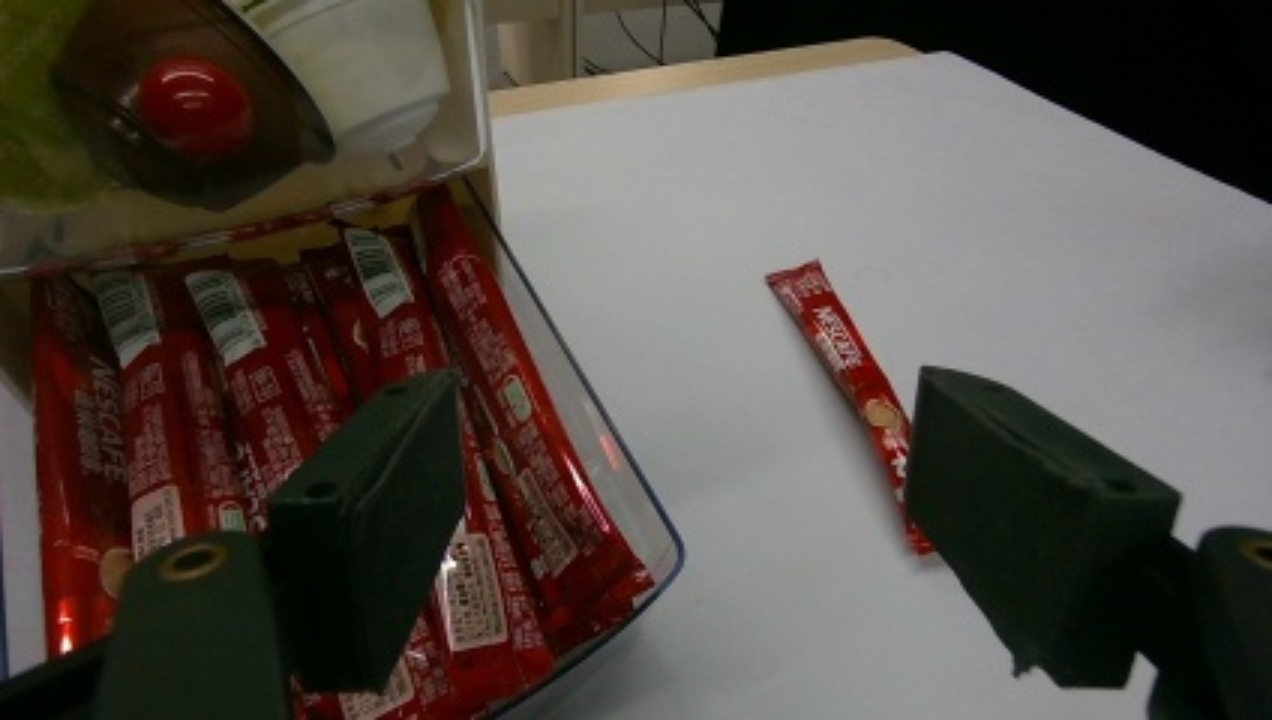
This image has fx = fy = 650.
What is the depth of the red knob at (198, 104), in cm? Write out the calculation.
True size ≈ 1.7 cm
Endpoints: (162, 141), (230, 73)
Size in pixels = √((230 - 162)² + (141 - 73)²) = 96 px
Depth = focal length · true size / size in pixels = 650 · 1.7 / 96 = 11.5 cm
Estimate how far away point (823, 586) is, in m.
0.204
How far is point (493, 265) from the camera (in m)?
0.191
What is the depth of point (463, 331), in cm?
18.1
